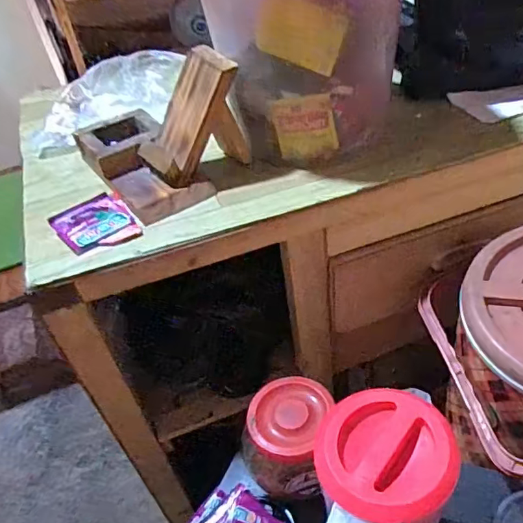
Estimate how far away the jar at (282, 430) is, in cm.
61.7
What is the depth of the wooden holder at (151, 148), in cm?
63.0
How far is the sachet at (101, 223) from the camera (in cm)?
58.6
